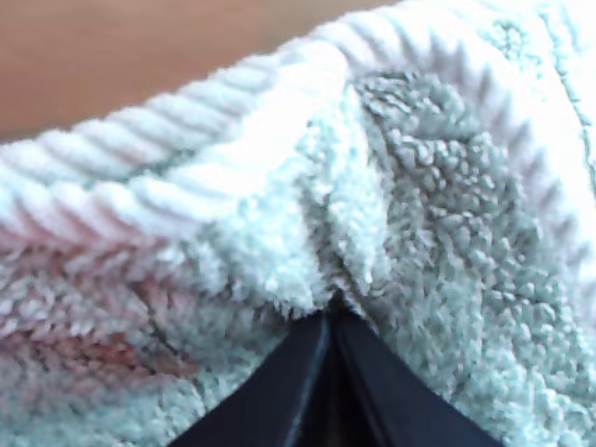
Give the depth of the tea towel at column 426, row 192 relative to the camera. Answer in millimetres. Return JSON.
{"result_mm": 114}

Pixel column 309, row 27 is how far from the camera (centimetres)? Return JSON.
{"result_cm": 12.5}

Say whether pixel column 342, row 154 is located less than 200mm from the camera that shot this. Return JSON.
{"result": true}

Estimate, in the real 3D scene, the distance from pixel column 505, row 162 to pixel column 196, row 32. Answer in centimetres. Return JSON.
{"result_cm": 6.5}

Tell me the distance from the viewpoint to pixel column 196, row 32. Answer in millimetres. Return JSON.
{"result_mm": 125}

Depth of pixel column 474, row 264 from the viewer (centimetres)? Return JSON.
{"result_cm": 11.5}

